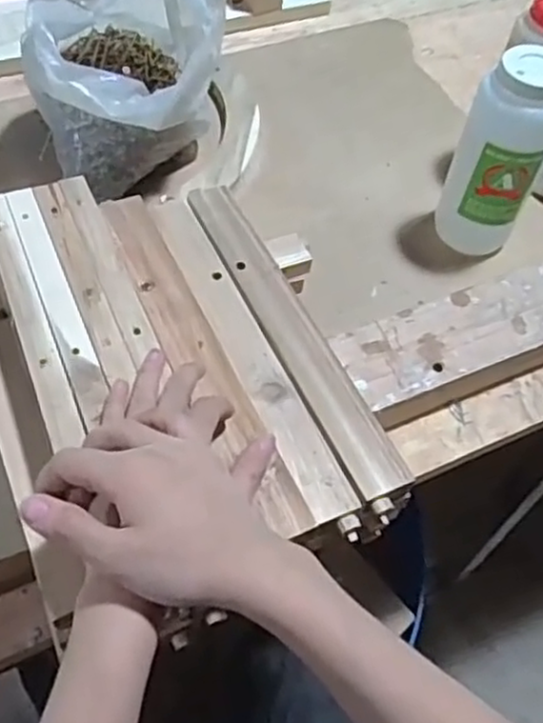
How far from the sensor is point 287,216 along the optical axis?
0.78 metres

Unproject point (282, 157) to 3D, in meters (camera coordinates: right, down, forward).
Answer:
(0.013, -0.244, 0.834)

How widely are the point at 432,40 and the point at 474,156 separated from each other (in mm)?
413

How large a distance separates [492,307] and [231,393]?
12.12 inches

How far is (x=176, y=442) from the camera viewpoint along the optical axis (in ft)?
1.22

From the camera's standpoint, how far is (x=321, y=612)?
0.32 metres

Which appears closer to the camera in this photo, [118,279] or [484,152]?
[118,279]

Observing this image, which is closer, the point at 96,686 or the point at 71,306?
the point at 96,686

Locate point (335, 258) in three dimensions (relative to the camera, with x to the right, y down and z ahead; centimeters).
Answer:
(6.8, -11.1, 75.6)

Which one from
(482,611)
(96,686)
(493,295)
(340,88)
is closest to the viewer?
(96,686)

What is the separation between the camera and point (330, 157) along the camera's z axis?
0.85 metres

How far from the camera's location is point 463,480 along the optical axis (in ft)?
4.40

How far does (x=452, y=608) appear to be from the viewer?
1366 mm

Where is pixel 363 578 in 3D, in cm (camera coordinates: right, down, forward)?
(11.3, 26.6, 90.5)

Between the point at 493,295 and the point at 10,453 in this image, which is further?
the point at 493,295

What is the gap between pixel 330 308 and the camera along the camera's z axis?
2.360 ft

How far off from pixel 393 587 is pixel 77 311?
607 mm

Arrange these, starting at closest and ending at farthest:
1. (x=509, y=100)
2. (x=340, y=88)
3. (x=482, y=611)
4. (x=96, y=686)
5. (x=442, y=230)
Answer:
(x=96, y=686) → (x=509, y=100) → (x=442, y=230) → (x=340, y=88) → (x=482, y=611)

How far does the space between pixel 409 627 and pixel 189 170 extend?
61.2 centimetres

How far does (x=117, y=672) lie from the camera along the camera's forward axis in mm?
324

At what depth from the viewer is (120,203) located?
60.0cm

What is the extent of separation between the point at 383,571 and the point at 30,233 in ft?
2.04

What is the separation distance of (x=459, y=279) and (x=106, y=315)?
405 millimetres
